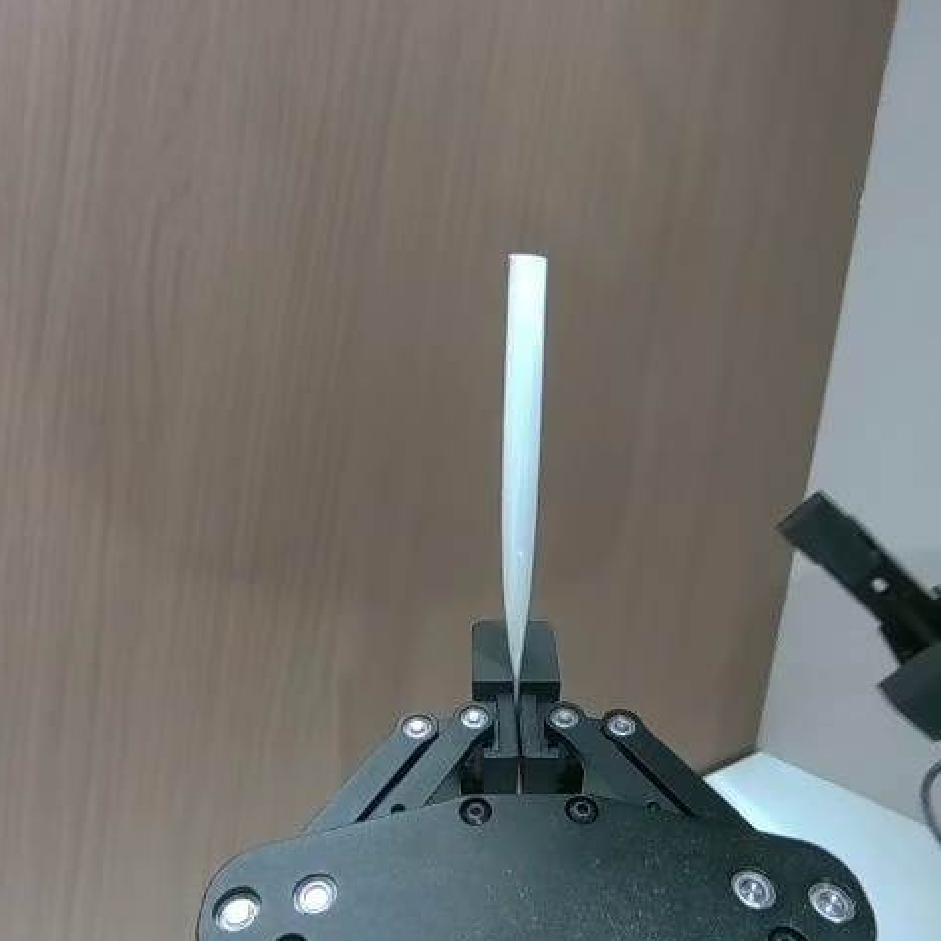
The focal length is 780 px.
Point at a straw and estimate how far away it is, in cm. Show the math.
Position in the image: (525, 463)
Endpoints: (512, 675), (528, 255)
Size in the image = √((528 − 512)² + (675 − 255)²) = 420 px
Real size ≈ 8.6 cm
Depth = focal length × real size ÷ size in the image = 780 × 8.6 ÷ 420 = 16.0 cm
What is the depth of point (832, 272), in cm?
72.6
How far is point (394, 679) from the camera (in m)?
0.444
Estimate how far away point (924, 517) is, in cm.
67.0
